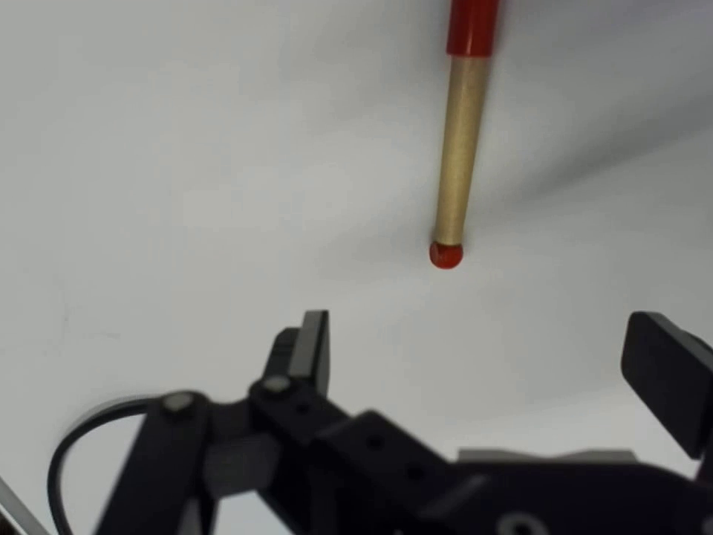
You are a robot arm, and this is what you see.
The depth gap between the pen @ [460, 148] and the farther pixel [157, 149] is 0.040 m.
Measured from the camera, pixel [60, 203] is 0.274 m away.
Along the optical axis, pixel [88, 302] lies beyond pixel [337, 120] by 0.071 m.
